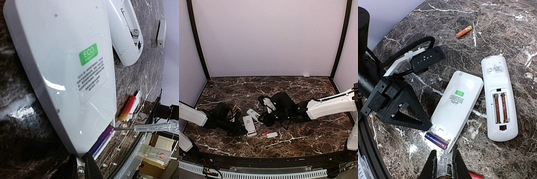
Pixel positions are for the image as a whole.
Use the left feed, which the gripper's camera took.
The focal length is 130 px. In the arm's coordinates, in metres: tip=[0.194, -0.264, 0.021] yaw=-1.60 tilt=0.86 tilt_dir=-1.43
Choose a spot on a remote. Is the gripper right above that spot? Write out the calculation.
Remote: pixel (70, 71)
Where the gripper would land: (71, 152)
Error right in the image ≈ -0.016 m
Error up in the image ≈ 0.071 m
Image right, in the arm's axes = (cos(yaw), sin(yaw)) = (cos(-1.60), sin(-1.60)) = (-0.029, -1.000)
Image up, in the arm's axes = (-sin(yaw), cos(yaw)) = (1.000, -0.029)
Move = error right * image right + error up * image up = -0.016 * (-0.029, -1.000) + 0.071 * (1.000, -0.029) = (0.071, 0.014) m
Target = tip + move = (0.194, -0.264) + (0.071, 0.014) = (0.265, -0.250) m
Distance to move = sqrt(0.071^2 + 0.014^2) = 0.072 m
Lined up (within 0.02 m)? 0.072 >= 0.02, so no
